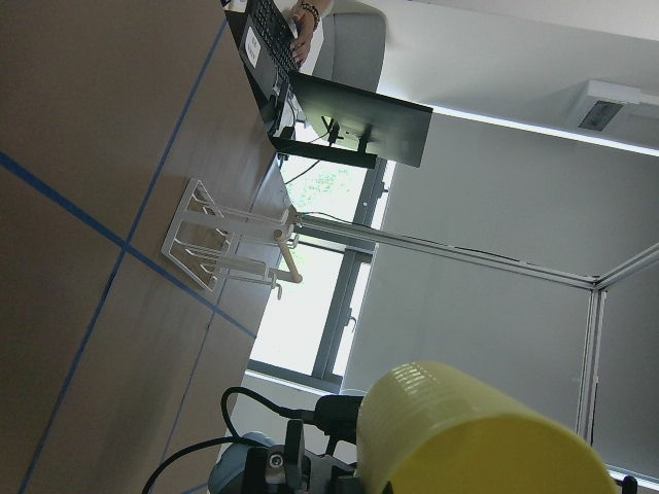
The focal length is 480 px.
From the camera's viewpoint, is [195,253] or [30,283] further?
[195,253]

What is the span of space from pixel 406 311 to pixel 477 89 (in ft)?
4.275

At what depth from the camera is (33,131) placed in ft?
1.455

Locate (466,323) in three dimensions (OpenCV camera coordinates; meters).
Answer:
(0.739, 0.399, 2.584)

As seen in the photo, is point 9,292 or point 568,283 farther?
point 568,283

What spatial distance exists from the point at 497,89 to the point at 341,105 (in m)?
1.866

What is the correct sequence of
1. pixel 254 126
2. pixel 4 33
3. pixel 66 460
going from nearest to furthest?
pixel 4 33 < pixel 66 460 < pixel 254 126

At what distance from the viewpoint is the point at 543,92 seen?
255.9 cm

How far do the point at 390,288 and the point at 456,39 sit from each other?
1318 millimetres

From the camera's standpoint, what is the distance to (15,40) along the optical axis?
40.4cm

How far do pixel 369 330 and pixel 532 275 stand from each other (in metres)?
1.343

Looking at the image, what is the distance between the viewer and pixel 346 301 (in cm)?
285.9

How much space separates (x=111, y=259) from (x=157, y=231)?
0.343 ft

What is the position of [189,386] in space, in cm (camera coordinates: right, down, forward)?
(-28.5, 27.9, 97.5)

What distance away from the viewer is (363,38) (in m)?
2.363

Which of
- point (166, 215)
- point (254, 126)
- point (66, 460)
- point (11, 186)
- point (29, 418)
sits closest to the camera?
point (11, 186)

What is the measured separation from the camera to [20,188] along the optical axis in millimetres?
444

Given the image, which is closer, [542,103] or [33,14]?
[33,14]

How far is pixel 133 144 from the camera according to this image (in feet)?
1.968

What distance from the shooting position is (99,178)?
1.809 ft

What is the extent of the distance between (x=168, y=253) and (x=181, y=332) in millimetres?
199

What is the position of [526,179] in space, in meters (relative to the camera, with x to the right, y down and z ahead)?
(1.149, -0.411, 2.799)

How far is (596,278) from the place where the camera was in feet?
4.435
